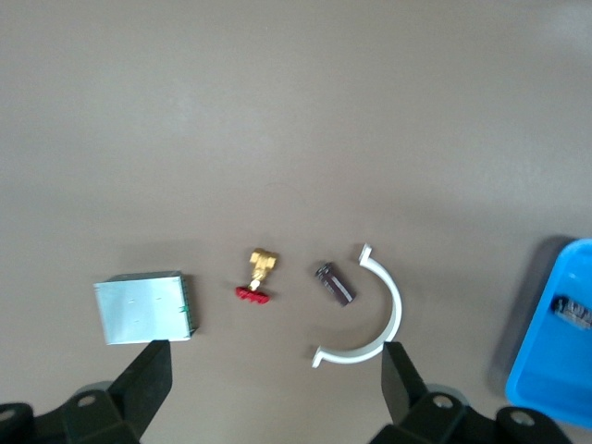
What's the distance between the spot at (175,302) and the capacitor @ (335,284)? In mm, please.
about 233 mm
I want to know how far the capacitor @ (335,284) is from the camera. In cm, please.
about 51.2 cm
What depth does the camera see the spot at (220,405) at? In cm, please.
about 58.7 cm
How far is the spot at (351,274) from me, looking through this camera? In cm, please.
about 53.3 cm
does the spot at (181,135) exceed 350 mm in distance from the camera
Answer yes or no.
yes
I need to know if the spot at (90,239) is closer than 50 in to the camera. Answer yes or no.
yes
